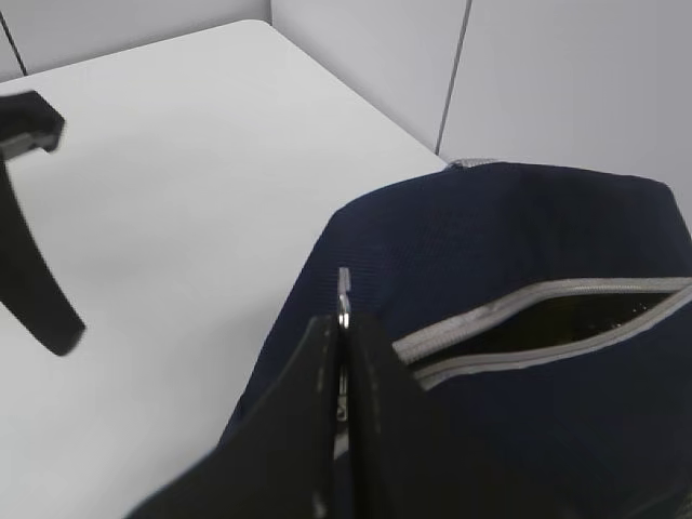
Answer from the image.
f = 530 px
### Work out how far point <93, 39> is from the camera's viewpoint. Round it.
29 inches

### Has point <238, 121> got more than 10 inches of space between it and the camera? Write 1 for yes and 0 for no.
1

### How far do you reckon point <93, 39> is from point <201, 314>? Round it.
19 inches

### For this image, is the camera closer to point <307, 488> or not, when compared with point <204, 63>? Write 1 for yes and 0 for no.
1

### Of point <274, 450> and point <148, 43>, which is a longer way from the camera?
Point <148, 43>

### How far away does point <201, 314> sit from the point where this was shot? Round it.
18 inches

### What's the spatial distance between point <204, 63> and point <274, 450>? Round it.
30 inches

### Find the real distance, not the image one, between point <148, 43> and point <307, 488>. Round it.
33 inches

